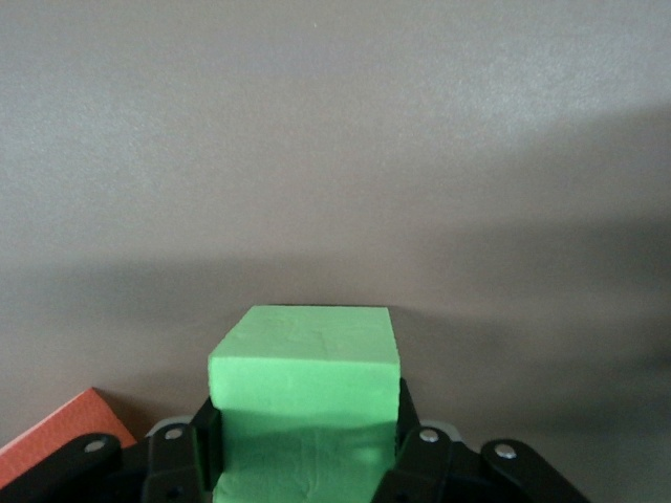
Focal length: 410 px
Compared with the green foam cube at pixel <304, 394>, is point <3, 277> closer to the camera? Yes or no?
No.

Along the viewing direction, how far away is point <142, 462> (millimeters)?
110 mm.

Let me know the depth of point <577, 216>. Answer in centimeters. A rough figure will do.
17 cm.

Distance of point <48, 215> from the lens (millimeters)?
183 mm.

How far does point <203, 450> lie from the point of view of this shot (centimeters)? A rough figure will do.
12 cm.

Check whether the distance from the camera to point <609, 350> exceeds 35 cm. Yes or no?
No.

